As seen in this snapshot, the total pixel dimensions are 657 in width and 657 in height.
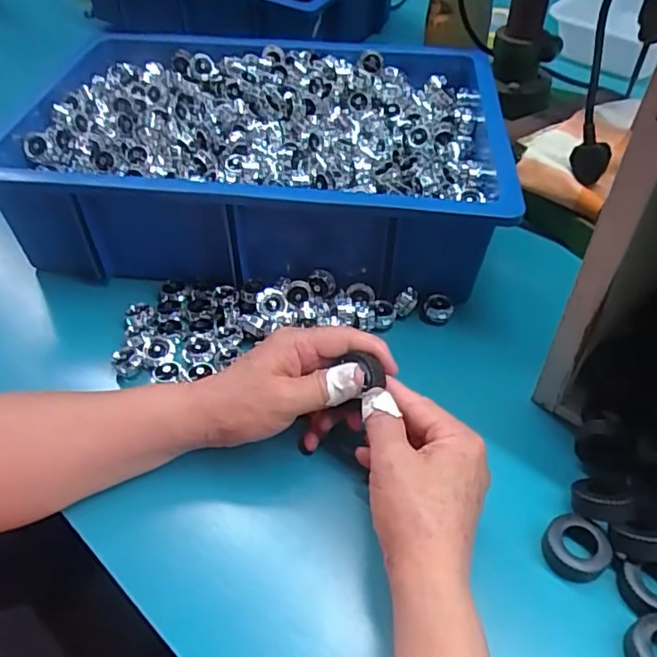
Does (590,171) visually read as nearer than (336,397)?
No

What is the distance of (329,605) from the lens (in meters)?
0.36

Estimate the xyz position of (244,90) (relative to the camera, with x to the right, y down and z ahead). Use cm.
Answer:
(-9.9, -27.8, 67.3)

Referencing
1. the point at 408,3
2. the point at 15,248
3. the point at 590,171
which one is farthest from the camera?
the point at 15,248

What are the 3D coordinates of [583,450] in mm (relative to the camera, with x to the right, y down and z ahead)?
(176, 84, 399)

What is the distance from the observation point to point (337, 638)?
1.125 ft

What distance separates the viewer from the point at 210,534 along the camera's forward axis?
38.4cm

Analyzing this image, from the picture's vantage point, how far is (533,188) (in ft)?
1.90

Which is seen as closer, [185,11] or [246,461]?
[246,461]

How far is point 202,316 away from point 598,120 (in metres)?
0.48

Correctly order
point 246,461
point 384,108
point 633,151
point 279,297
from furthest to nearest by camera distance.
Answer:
point 384,108, point 279,297, point 246,461, point 633,151

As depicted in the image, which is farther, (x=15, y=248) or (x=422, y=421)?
(x=15, y=248)

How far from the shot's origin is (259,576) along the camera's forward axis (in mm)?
371

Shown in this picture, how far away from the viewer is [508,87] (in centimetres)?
69.9

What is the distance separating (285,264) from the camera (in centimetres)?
52.2

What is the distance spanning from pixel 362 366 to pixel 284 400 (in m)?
0.06

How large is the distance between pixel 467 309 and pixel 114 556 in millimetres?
350

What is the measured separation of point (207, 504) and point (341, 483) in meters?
0.09

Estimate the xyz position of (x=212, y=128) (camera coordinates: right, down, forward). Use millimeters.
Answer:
(-128, -222, 637)

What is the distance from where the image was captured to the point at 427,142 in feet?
1.97

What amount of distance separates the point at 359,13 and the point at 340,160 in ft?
2.42

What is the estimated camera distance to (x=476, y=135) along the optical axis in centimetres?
58.7

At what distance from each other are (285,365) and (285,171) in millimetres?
251
